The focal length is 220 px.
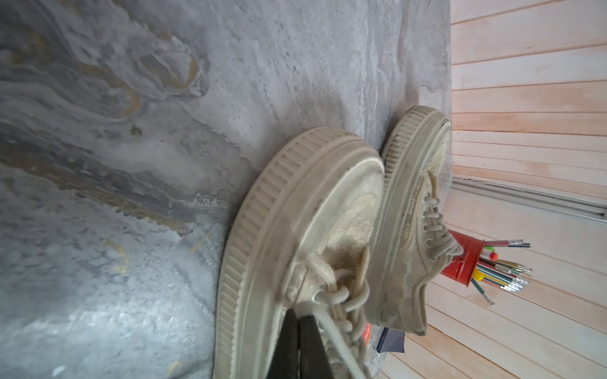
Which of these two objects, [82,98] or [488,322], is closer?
[82,98]

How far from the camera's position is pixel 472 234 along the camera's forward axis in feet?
2.293

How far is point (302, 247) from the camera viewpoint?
0.330ft

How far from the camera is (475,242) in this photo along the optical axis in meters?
0.420

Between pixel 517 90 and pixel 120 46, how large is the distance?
0.564 m

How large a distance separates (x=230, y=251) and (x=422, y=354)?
2.684 feet

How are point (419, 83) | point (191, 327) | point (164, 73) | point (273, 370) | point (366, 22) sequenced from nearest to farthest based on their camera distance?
point (273, 370) → point (164, 73) → point (191, 327) → point (366, 22) → point (419, 83)

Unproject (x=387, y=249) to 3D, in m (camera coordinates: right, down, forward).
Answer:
(0.092, 0.062, 0.239)

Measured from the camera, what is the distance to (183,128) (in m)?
0.092

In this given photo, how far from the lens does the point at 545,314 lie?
22.71 inches

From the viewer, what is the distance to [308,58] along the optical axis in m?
0.135

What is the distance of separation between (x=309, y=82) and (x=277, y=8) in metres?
0.041

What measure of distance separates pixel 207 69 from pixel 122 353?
0.125 m

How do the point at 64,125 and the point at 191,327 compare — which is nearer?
the point at 64,125

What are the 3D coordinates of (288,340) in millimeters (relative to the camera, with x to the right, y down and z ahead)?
(-5, 47, 72)

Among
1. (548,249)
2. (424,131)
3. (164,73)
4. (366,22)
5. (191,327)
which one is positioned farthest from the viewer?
(548,249)

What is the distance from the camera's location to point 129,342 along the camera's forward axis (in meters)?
0.096

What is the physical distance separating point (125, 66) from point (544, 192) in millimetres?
931

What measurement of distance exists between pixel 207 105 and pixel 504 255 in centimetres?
86.7

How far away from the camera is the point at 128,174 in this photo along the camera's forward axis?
8.1 centimetres

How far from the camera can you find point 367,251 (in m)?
0.150

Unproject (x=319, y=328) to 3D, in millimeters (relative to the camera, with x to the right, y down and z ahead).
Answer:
(7, 59, 98)

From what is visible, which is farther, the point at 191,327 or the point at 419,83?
the point at 419,83
